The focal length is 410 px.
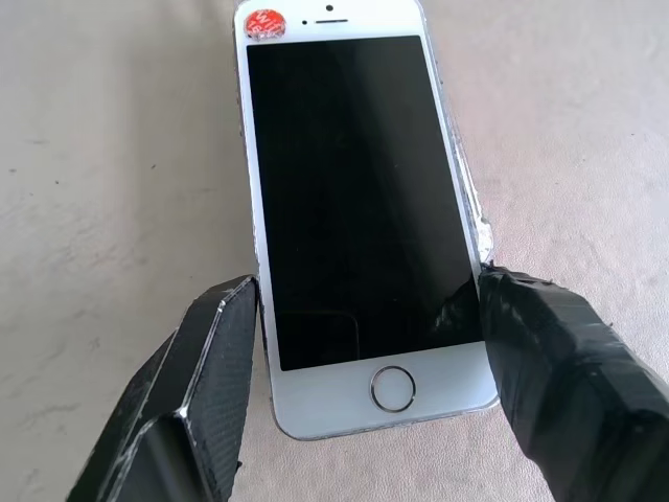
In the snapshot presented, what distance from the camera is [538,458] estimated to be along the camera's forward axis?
71mm

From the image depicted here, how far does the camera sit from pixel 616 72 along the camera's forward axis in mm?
139

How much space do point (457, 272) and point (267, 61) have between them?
78 mm

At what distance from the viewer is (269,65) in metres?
0.115

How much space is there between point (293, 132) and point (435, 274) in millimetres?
53

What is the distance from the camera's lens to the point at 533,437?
7.2cm

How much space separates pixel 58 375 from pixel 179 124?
7.8 centimetres

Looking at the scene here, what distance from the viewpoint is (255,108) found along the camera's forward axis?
112 mm

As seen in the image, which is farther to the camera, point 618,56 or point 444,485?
point 618,56

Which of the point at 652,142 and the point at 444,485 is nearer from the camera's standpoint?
the point at 444,485

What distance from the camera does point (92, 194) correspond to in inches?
4.71

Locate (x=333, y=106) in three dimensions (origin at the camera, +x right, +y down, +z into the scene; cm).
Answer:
(0.1, -4.0, 11.3)

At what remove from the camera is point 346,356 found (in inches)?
3.80

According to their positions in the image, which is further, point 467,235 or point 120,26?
point 120,26

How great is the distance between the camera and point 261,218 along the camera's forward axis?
4.09 inches

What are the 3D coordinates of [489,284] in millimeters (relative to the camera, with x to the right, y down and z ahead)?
(36, 8, 92)

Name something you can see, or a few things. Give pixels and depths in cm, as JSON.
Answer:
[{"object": "small red sticker", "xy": [263, 21], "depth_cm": 11.8}]

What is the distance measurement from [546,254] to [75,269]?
13.3 centimetres
